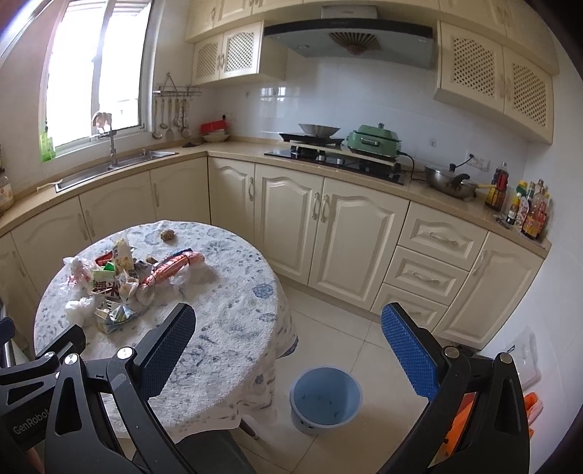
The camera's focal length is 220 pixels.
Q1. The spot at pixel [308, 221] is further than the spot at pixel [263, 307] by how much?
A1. About 0.776 meters.

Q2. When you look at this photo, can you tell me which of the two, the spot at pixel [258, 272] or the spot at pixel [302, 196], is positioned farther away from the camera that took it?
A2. The spot at pixel [302, 196].

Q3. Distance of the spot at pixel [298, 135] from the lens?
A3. About 1.103 meters.

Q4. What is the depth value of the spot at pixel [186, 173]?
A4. About 1.231 meters.

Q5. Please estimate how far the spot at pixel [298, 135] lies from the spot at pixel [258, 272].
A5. About 0.909 meters.

